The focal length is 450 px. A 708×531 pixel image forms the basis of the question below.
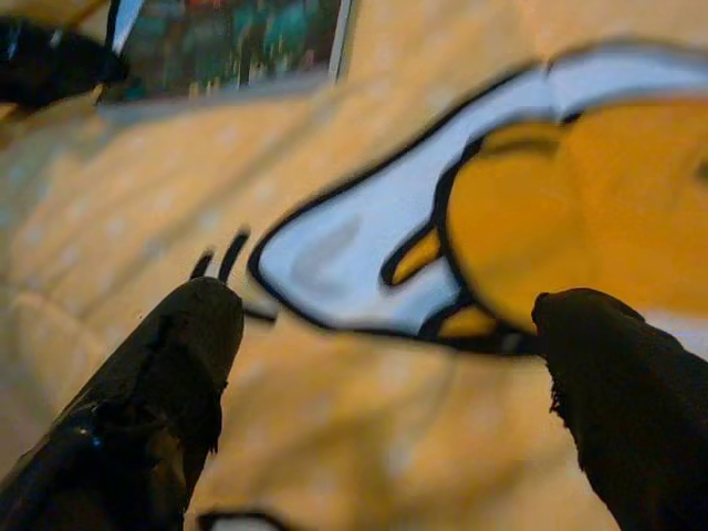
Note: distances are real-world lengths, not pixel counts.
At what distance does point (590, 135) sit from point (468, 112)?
0.153ft

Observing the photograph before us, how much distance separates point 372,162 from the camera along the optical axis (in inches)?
7.13

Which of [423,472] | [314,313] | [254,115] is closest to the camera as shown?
[423,472]

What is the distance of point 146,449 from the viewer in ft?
0.194

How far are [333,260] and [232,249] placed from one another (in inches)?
1.77

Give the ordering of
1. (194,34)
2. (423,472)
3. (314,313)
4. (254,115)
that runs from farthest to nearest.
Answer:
(194,34), (254,115), (314,313), (423,472)

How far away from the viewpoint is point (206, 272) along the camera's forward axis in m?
0.184

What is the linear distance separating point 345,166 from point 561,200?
8.3 centimetres

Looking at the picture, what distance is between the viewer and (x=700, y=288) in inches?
5.32

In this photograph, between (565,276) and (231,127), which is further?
(231,127)

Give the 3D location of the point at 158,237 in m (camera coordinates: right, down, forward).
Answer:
(-0.085, -0.012, 0.197)

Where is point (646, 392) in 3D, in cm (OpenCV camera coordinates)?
(4.3, 1.9, 6.5)

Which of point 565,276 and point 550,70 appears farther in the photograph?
point 550,70

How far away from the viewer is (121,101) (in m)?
0.246

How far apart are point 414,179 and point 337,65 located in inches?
3.22

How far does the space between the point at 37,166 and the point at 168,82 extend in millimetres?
84

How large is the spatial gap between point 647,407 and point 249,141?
0.603 ft

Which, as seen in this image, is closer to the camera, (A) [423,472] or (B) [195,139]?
(A) [423,472]

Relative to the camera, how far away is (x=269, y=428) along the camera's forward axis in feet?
0.509

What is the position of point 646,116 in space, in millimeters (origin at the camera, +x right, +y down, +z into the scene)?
(110, -55, 165)

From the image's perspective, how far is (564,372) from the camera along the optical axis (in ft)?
0.289

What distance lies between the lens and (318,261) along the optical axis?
16.9 cm

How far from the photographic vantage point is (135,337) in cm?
7.3
